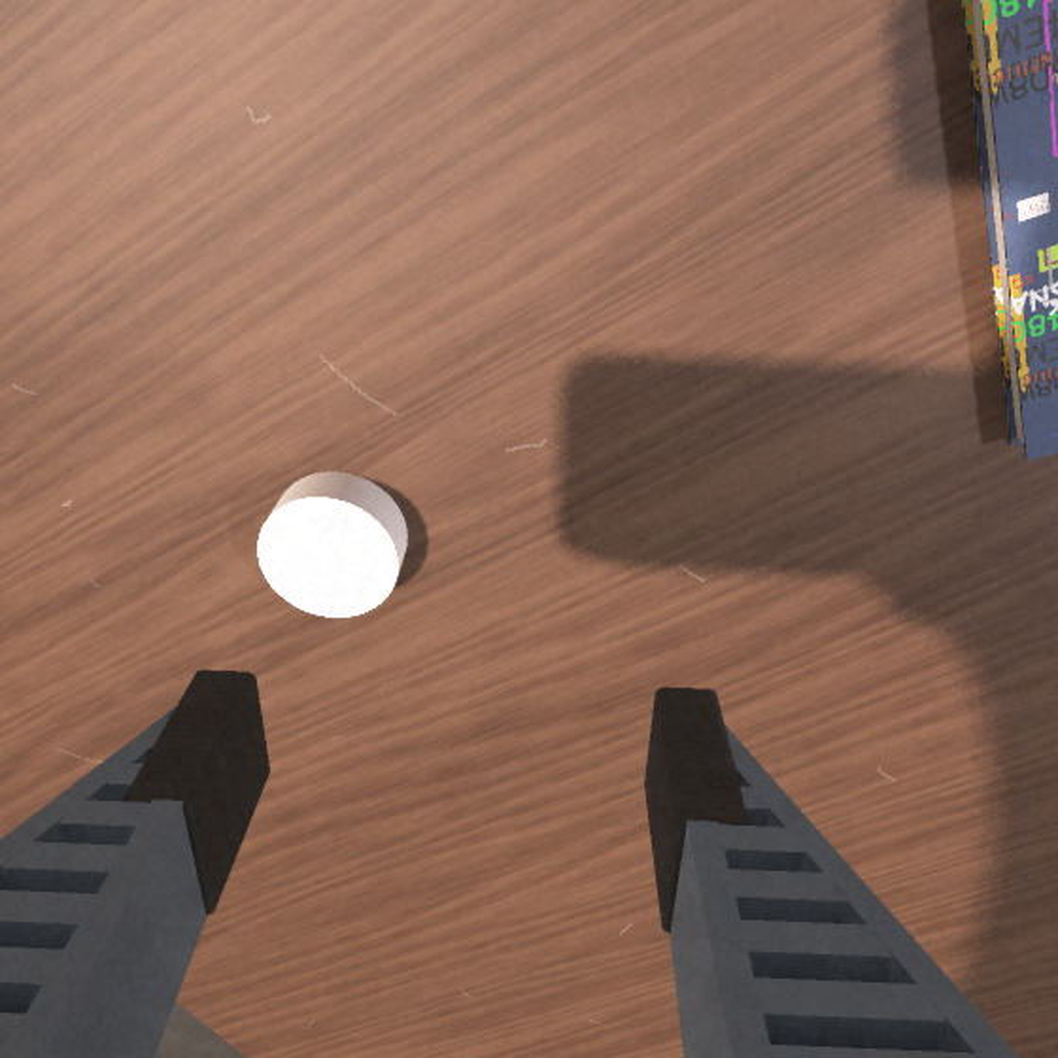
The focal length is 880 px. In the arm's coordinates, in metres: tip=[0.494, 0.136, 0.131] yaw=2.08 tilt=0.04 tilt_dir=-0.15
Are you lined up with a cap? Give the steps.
Cap: at (333, 545)
Going straight down, the gripper lands at: (515, 392)
Offset right in the image ≈ -0.047 m
Offset up in the image ≈ -0.039 m
Image right, in the arm's axes = (cos(yaw), sin(yaw)) = (cos(2.08), sin(2.08)) = (-0.487, 0.873)
Image up, in the arm's axes = (-sin(yaw), cos(yaw)) = (-0.873, -0.487)
Move = offset right · image right + offset up · image up = -0.047 · (-0.487, 0.873) + (-0.039) · (-0.873, -0.487) = (0.057, -0.022) m
Target = tip + move = (0.494, 0.136) + (0.057, -0.022) = (0.551, 0.114) m
Length of the move = √(0.057² + (-0.022)²) = 0.061 m
Lined up (within 0.02 m)? 0.061 ≥ 0.02, so no
